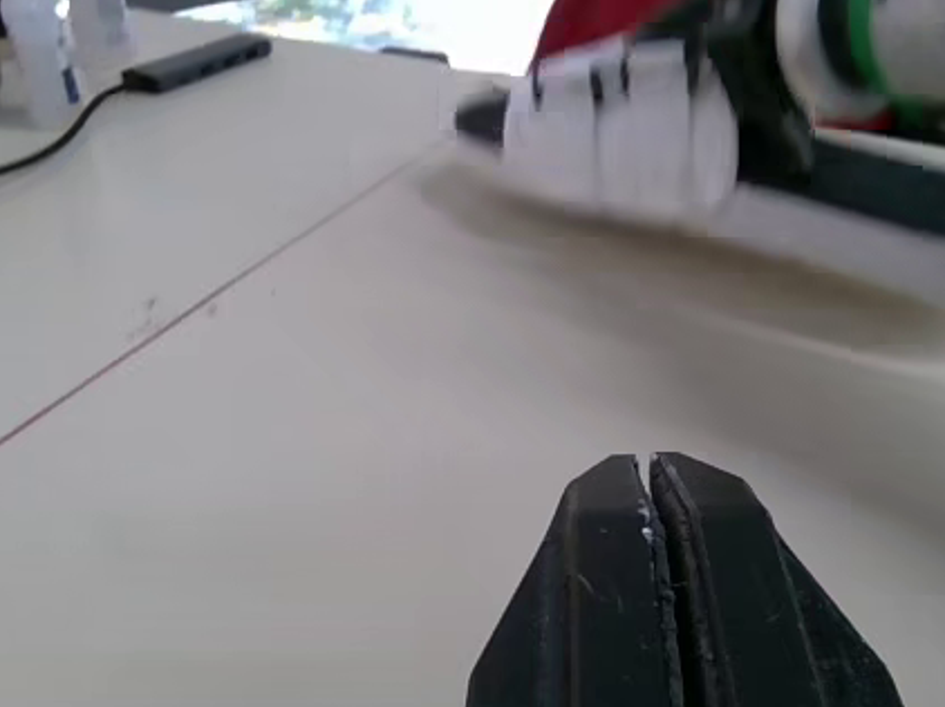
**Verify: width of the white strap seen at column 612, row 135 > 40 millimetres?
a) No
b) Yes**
b)

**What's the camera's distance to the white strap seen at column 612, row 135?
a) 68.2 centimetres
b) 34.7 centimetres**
b)

